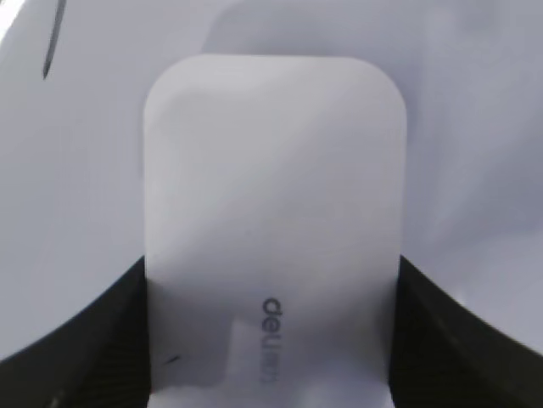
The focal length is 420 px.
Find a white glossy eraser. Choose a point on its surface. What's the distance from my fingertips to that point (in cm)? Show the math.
Where the fingertips would meet: at (269, 276), depth ≈ 12.1 cm
White glossy eraser: at (276, 153), depth ≈ 10.2 cm
Ahead = object depth − fingertip depth = 10.2 − 12.1 = -1.9 cm
Right of the fingertips ≈ 0.2 cm
Down from the fingertips ≈ -3.4 cm
Total distance = √(ahead² + right² + down²) = √((-1.9)² + 0.2² + (-3.4)²) = 3.9 cm
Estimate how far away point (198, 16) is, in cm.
12.1
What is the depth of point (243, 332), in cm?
10.9
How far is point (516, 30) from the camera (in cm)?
12.1
